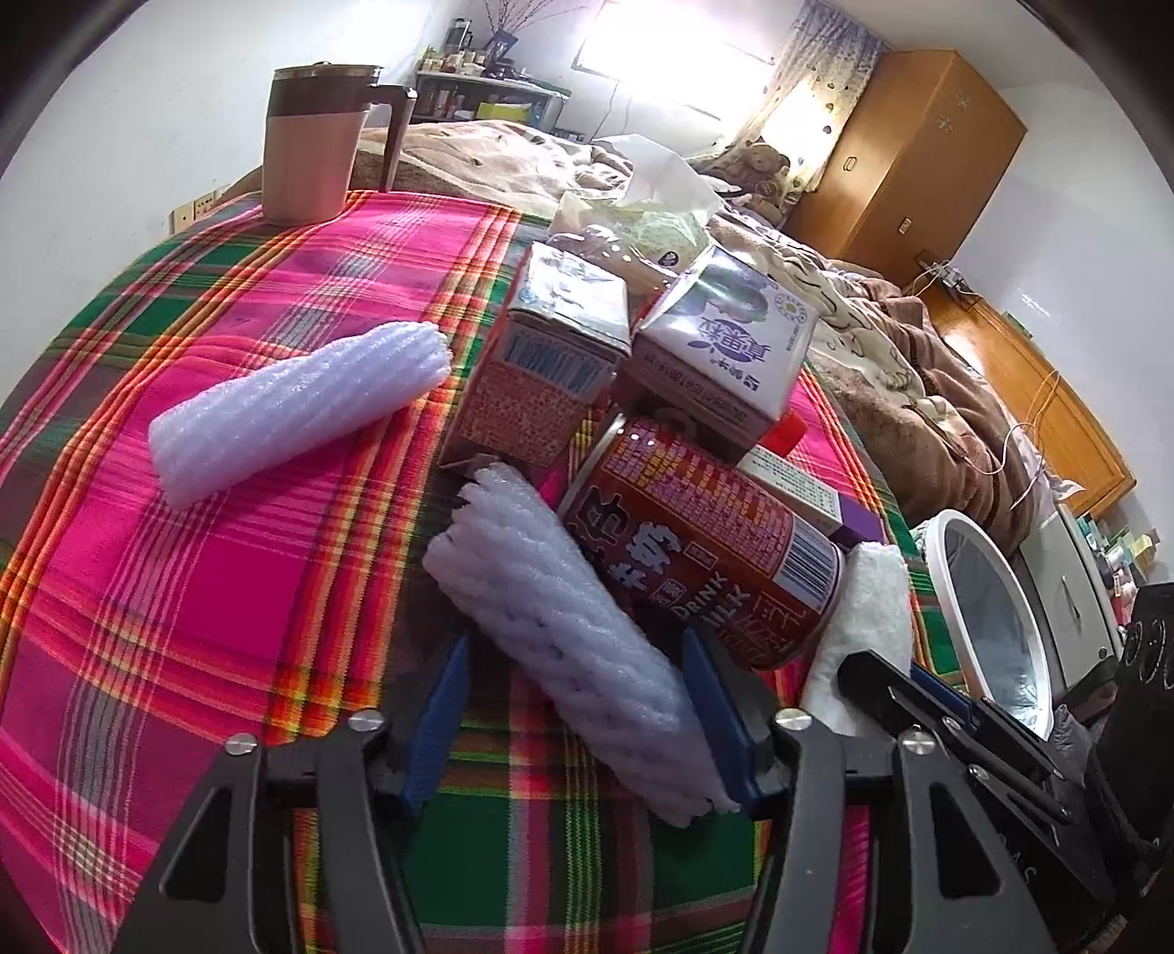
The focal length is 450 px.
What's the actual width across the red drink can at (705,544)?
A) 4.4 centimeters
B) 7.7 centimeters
A
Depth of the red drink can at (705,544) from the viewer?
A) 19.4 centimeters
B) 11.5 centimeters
B
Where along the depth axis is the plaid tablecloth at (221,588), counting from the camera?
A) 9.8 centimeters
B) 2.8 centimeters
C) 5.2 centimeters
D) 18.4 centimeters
A
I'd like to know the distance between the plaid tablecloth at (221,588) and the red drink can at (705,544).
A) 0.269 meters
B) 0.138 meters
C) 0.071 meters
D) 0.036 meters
B
